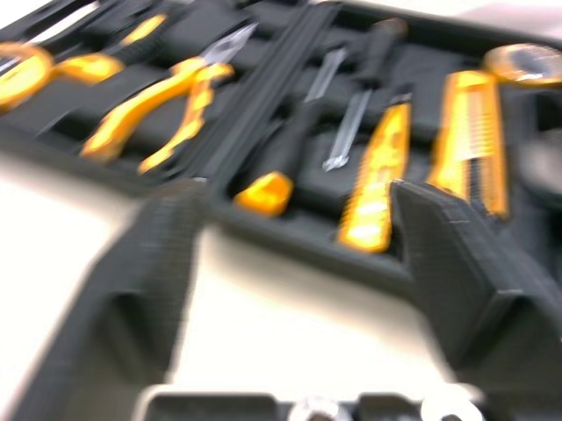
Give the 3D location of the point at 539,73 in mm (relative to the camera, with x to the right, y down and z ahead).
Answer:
(172, -91, 226)

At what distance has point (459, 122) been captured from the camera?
211mm

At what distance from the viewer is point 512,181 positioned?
0.607ft

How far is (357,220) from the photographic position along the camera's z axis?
0.17 m

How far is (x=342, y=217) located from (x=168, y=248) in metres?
0.12

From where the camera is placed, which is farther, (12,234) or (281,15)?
(281,15)

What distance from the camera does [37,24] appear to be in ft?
0.88

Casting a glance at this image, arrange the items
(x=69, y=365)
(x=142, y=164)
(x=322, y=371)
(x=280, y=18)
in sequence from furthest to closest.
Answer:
1. (x=280, y=18)
2. (x=142, y=164)
3. (x=322, y=371)
4. (x=69, y=365)

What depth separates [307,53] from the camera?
0.809ft

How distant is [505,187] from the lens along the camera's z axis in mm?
181

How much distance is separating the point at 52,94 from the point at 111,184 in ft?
0.28

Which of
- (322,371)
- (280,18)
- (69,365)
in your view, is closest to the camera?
(69,365)

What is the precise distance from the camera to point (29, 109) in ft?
0.72

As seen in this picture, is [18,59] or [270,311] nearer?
[270,311]

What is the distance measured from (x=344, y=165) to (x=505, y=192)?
0.278ft

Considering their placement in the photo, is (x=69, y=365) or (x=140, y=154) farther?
(x=140, y=154)

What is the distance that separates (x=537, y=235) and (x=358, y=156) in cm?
9.7

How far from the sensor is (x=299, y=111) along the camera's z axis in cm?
21.8

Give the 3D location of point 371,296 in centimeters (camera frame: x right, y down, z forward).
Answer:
(4.3, 4.1, 16.2)

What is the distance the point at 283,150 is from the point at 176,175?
6.0 centimetres

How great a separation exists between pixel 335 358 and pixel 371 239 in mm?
55

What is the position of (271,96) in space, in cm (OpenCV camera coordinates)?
(-0.6, -7.4, 22.3)

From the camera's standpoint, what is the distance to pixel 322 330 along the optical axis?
154 mm
